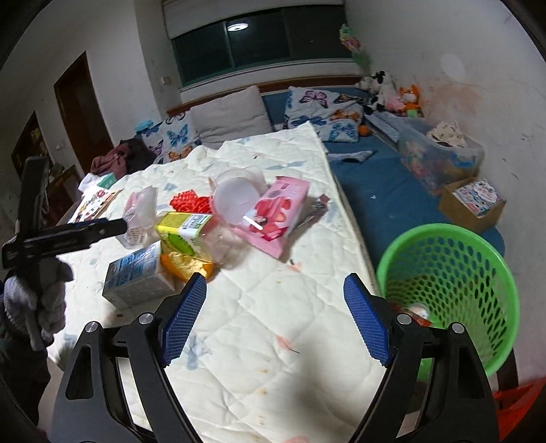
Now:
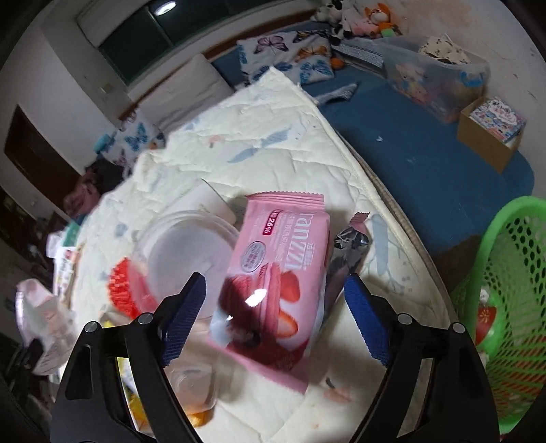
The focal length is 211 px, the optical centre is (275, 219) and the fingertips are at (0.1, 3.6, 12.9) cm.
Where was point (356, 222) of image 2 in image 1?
[322, 200]
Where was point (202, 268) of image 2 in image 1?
[244, 201]
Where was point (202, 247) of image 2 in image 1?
[247, 192]
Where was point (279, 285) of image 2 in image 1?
[282, 203]
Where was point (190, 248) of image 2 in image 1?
[241, 189]
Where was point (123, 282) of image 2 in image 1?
[188, 199]
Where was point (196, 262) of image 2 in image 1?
[241, 197]
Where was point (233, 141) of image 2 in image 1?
[270, 159]
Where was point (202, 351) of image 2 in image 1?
[228, 238]
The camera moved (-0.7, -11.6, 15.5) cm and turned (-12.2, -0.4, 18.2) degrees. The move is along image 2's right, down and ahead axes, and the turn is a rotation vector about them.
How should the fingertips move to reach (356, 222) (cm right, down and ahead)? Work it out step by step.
In image 1: (322, 200)
Lens distortion: small
Without the rotation = (322, 200) rotated by (12.2, 0.4, -18.2) degrees = (310, 139)
Disparity in y = 139 - 222 = -83 px
Pixels from centre = 139 - 219 = -80 px
Depth = (focal length * move down - pixels from centre * move ahead) / disparity = (211 * (-11.6) - (-80) * 15.5) / (-83) = (-2447.6 - (-1240)) / (-83) = -1207.6 / (-83) = 14.5 cm
Right of the camera ~ 6.0 cm
Down from the camera ~ 0.2 cm
From the fingertips = (right, down, depth) - fingertips = (6.0, 0.2, 14.5) - (0.1, 3.6, 12.9) = (5.9, -3.4, 1.6) cm
Would closing now pinch that exact spot? no
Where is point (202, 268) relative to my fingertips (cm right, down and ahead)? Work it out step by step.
In image 1: (244, 201)
Lens distortion: small
Without the rotation = (244, 201) rotated by (12.2, 0.4, -18.2) degrees = (233, 166)
Disparity in y = 166 - 268 = -102 px
Pixels from centre = 166 - 219 = -53 px
Depth = (focal length * move down - pixels from centre * move ahead) / disparity = (211 * (-11.6) - (-53) * 15.5) / (-102) = (-2447.6 - (-821.5)) / (-102) = -1626.1 / (-102) = 15.9 cm
Right of the camera ~ -5.8 cm
Down from the camera ~ 4.0 cm
From the fingertips = (right, down, depth) - fingertips = (-5.8, 4.0, 15.9) - (0.1, 3.6, 12.9) = (-5.9, 0.4, 3.0) cm
Would closing now pinch that exact spot? no
